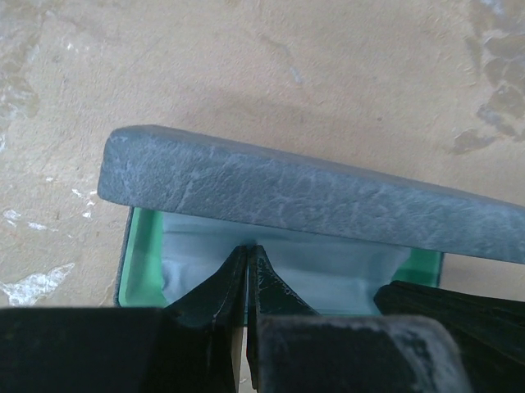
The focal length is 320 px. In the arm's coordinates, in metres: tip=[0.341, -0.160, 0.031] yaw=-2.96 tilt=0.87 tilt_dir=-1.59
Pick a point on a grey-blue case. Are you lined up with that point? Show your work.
Grey-blue case: at (312, 192)
Going straight down, the gripper lands at: (243, 248)
Gap right in the image ≈ 0.002 m
Gap up in the image ≈ 0.025 m
Image right, in the arm's axes = (cos(yaw), sin(yaw)) = (cos(-2.96), sin(-2.96)) = (-0.984, -0.181)
Image up, in the arm's axes = (-sin(yaw), cos(yaw)) = (0.181, -0.984)
Move = gap right * image right + gap up * image up = 0.002 * (-0.984, -0.181) + 0.025 * (0.181, -0.984) = (0.003, -0.025) m
New position = tip + move = (0.341, -0.160) + (0.003, -0.025) = (0.344, -0.185) m
Length of the move = sqrt(0.003^2 + (-0.025)^2) = 0.025 m
Lined up (within 0.02 m)? 0.025 >= 0.02, so no
